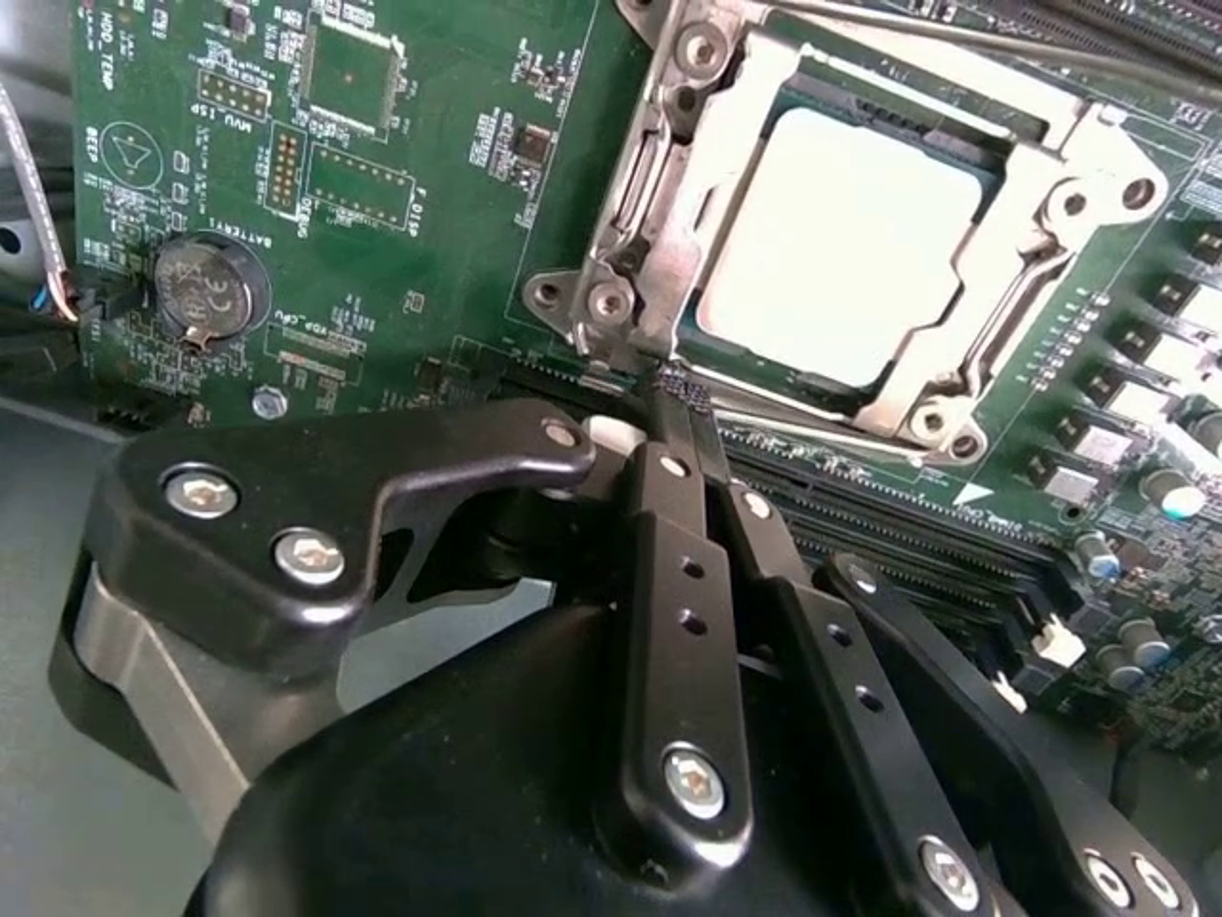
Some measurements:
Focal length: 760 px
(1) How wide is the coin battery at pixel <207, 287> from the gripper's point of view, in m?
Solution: 0.024 metres
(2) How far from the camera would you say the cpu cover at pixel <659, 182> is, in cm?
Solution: 13.5 centimetres
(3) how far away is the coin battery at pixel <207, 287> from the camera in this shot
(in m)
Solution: 0.152 metres
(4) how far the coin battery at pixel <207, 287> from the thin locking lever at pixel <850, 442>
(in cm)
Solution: 13.7 centimetres
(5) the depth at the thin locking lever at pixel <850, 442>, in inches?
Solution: 6.3 inches
